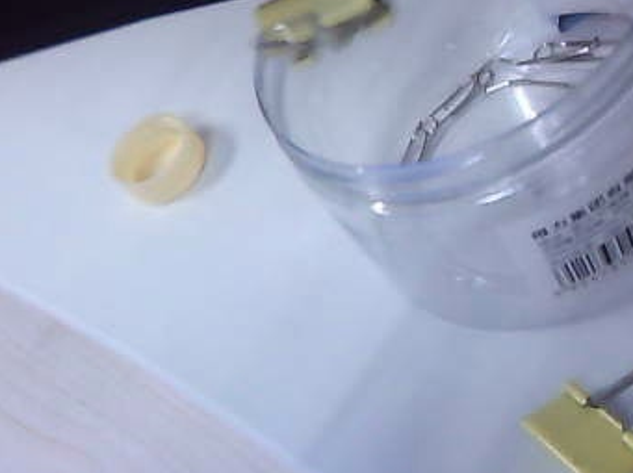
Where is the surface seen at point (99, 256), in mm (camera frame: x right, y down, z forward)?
(-77, 8, 310)

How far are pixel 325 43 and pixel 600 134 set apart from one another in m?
0.087

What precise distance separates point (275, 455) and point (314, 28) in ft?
0.367

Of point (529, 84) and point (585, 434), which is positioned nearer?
point (585, 434)

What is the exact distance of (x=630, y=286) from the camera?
0.199 m

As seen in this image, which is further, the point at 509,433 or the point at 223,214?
the point at 223,214

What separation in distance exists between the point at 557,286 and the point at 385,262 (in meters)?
0.045

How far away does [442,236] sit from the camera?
7.21 inches

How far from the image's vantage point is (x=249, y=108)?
0.314m

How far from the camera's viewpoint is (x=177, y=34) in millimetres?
363

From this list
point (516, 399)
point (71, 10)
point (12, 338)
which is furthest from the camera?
point (12, 338)

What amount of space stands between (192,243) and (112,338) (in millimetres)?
41

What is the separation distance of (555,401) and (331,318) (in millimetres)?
77

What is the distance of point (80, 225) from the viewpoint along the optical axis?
325mm

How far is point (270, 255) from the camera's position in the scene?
0.269m

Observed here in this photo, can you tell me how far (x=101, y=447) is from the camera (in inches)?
13.40

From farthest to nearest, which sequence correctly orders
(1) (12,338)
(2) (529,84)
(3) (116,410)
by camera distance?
1. (1) (12,338)
2. (3) (116,410)
3. (2) (529,84)

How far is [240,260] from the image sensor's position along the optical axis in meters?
0.274

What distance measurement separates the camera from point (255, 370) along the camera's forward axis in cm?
24.6

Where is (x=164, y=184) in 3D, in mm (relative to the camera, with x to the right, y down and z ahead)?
(-53, -18, 305)

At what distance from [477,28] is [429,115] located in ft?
0.099

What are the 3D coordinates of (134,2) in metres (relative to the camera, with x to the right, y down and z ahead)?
(-0.032, -0.042, 0.160)

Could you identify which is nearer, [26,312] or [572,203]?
[572,203]
